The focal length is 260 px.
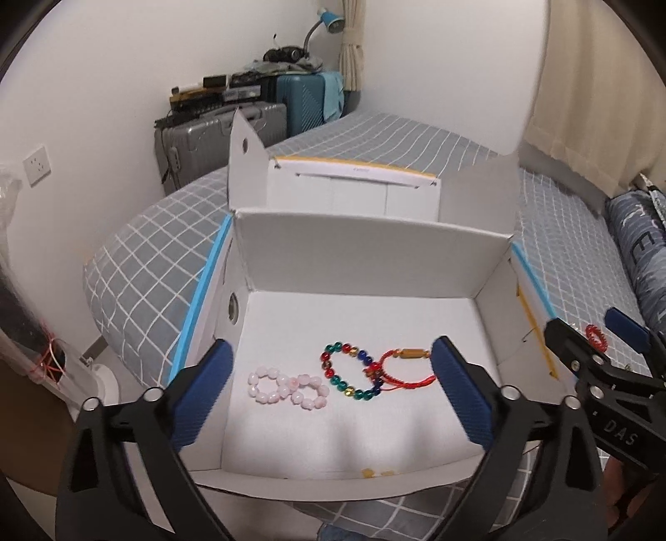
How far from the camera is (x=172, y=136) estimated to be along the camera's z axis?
553 millimetres

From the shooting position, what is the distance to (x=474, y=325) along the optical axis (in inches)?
12.18

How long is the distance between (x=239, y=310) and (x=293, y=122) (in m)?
0.869

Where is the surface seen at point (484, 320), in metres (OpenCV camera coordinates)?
(0.218, 0.067, 0.312)

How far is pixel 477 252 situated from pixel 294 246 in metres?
0.219

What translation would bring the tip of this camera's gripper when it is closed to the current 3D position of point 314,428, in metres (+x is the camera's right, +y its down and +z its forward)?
(-0.016, 0.113, 0.082)

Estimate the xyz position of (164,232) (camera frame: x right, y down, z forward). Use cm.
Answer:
(-29.2, -7.1, 37.6)

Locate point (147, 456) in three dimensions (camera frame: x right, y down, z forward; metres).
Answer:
(-0.047, 0.047, 0.039)

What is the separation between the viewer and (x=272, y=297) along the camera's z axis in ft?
1.028

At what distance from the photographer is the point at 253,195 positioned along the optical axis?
13.05 inches

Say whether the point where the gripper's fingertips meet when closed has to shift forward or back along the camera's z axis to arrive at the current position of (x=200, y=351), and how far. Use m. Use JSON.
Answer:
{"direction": "forward", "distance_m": 0.026}

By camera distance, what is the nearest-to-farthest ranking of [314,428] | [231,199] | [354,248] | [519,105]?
[314,428], [231,199], [354,248], [519,105]

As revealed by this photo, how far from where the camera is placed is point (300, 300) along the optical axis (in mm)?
315

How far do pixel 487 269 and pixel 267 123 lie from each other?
32.27 inches

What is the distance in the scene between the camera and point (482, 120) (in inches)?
34.22

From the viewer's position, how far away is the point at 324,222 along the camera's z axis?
0.247 metres

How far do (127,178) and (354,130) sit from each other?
0.862 m

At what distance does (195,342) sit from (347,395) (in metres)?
0.157

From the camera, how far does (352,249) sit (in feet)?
0.896

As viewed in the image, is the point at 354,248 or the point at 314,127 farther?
the point at 314,127

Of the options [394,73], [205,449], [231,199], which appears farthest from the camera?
[394,73]

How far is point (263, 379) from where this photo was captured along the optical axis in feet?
0.783

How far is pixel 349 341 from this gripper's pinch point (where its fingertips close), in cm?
15.9

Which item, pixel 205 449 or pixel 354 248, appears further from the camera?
pixel 354 248

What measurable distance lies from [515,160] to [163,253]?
0.535 metres

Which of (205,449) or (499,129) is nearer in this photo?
(205,449)

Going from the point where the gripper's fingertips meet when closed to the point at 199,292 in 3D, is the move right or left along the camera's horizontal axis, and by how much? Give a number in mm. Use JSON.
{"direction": "left", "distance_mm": 96}
